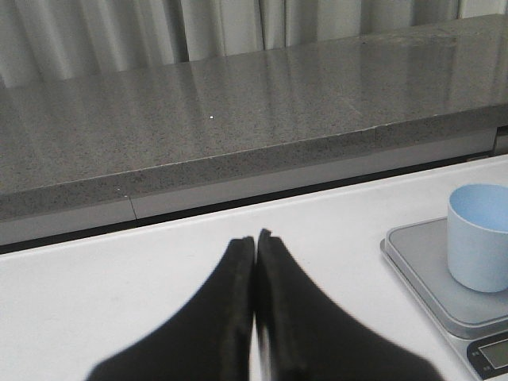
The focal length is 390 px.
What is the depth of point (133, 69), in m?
1.07
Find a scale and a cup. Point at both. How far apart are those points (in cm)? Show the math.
Scale: at (470, 317), depth ≈ 35.0 cm
Cup: at (477, 226), depth ≈ 33.0 cm
Difference in the image plane ≈ 8.4 cm
Depth difference = 35.0 - 33.0 = 2.0 cm
Total distance = √(difference in the image plane² + depth difference²) = √(8.4² + 2.0²) = 8.6 cm
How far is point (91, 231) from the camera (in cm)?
57.6
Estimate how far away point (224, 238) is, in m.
0.54
